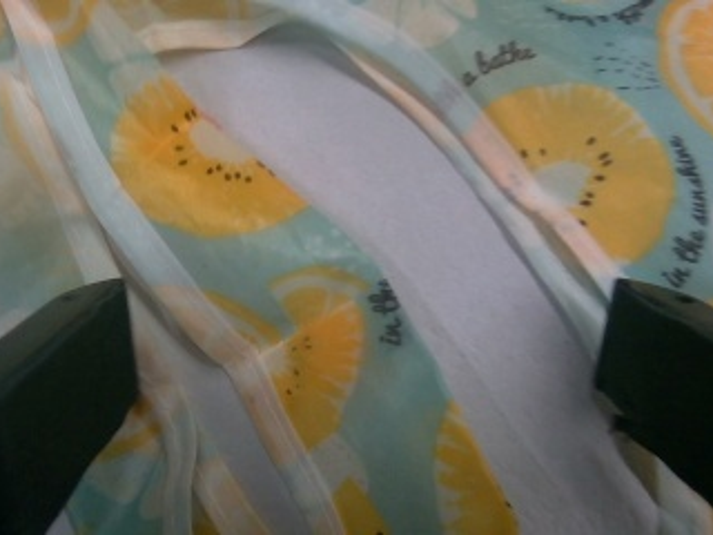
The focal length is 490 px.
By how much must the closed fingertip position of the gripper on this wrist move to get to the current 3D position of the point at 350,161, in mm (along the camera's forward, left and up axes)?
(0, 2, 31)

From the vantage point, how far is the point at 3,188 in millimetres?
94

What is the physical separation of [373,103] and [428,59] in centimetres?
1.6

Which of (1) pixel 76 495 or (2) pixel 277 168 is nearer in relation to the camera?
(1) pixel 76 495

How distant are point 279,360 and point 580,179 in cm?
7.7

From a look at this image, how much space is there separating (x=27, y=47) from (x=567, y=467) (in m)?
0.141

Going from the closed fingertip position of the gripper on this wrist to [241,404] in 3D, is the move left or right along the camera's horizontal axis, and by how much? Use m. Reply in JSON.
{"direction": "left", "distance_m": 0.023}

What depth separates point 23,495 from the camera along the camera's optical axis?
0.183 feet

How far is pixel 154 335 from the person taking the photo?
0.308 feet

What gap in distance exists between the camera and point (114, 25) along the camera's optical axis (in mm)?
105

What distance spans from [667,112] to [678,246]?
3.3 cm

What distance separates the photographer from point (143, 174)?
0.318ft

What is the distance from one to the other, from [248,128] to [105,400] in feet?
0.231

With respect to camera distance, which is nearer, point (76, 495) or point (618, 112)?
point (76, 495)

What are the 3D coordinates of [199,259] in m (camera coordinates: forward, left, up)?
(0.092, 0.031, 0.002)

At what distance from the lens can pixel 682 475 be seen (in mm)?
74

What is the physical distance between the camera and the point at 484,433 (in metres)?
0.096

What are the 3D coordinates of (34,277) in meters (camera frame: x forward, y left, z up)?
(0.094, 0.066, -0.002)

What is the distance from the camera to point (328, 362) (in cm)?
9.3

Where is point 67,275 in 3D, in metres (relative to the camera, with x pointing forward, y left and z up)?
(0.094, 0.059, -0.002)

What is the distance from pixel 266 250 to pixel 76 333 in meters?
0.037

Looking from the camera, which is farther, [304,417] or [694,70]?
[694,70]

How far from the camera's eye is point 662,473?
0.289 feet

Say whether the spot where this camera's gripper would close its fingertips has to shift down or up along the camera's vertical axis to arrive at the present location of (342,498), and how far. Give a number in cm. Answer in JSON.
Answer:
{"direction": "down", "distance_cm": 3.6}

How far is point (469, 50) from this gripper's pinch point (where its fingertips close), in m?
0.063
